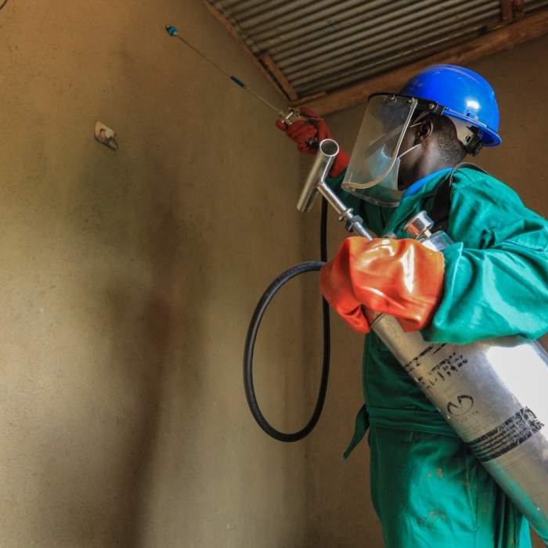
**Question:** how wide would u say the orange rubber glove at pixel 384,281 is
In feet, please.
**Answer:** I'd say 0.5 feet.

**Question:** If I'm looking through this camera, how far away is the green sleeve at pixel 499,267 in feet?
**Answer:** I'd say 3.9 feet.

